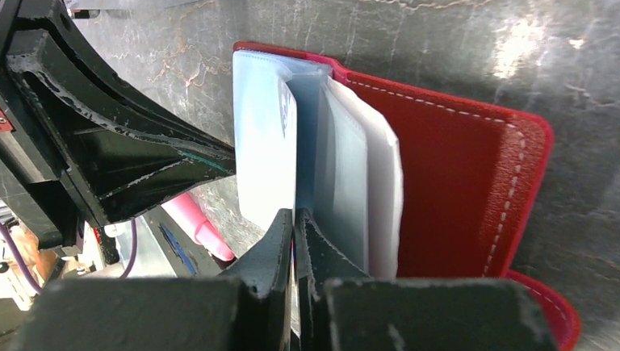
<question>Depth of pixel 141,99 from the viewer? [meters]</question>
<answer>0.170 meters.</answer>
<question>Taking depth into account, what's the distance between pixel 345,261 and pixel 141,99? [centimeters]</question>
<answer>13.6 centimeters.</answer>
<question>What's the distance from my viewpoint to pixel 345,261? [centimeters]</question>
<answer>8.9 centimeters.</answer>
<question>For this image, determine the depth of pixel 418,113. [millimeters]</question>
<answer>109 millimeters.</answer>
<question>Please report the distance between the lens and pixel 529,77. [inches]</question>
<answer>3.4 inches.</answer>
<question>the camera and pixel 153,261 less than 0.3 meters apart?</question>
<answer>No.</answer>
